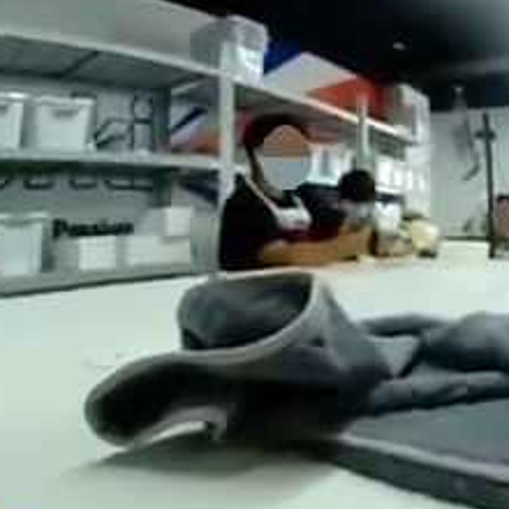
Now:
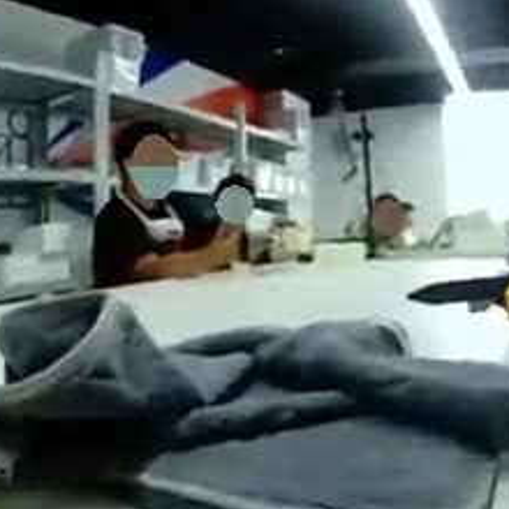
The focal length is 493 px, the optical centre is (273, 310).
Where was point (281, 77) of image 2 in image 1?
[399, 71]
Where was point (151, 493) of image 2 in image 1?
[350, 451]
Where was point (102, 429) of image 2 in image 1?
[307, 392]
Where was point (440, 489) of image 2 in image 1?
out of view
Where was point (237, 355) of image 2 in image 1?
[406, 337]
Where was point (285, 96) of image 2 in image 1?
[405, 90]
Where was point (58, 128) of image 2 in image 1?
[181, 115]
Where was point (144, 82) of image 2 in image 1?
[267, 72]
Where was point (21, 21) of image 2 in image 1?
[141, 11]
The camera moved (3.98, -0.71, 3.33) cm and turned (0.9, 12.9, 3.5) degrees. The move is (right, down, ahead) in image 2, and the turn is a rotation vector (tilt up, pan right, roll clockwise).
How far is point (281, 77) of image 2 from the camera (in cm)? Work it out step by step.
Match in image 1: (399, 71)
Lens distortion: too large to triangulate
Depth ≈ 518.3 cm
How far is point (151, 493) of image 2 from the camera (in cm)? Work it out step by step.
Match in image 1: (350, 451)
Lens distortion: too large to triangulate
Depth ≈ 18.7 cm
